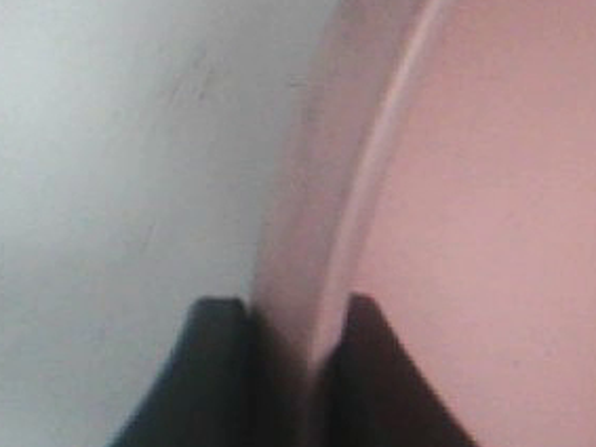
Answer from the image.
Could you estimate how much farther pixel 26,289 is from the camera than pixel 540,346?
By about 44 mm.
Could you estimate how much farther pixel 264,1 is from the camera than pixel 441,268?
By about 66 mm.
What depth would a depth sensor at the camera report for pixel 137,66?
That's 198 mm.
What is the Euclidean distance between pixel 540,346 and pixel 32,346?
100 mm
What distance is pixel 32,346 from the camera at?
Estimated at 207 mm.
